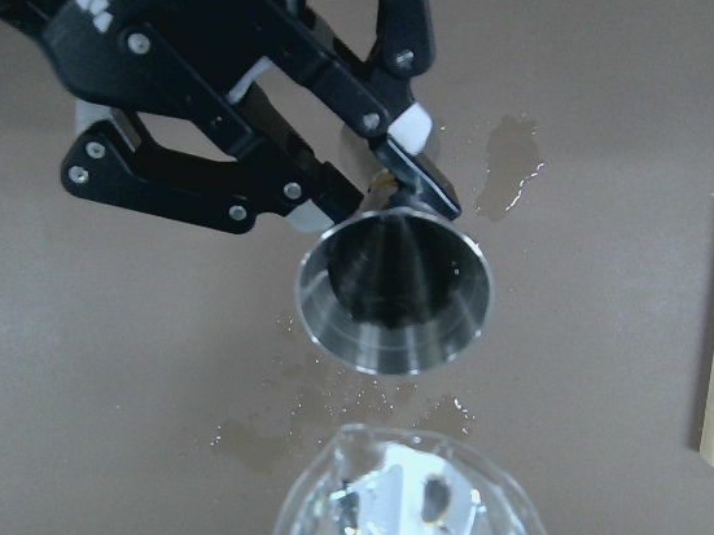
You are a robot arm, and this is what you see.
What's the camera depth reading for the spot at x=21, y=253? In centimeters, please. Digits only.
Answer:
37.9
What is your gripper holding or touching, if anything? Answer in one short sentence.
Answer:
The gripper is holding a shiny metal cup that looks like a jigger.
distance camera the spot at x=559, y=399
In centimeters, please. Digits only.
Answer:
39.5
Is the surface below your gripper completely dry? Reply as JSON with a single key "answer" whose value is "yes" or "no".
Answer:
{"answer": "no"}
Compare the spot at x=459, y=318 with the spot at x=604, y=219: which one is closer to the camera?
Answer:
spot at x=459, y=318
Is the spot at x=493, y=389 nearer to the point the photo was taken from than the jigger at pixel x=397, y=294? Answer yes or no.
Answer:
no
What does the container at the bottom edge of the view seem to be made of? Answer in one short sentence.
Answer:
It seems to be made of clear glass or clear plastic.
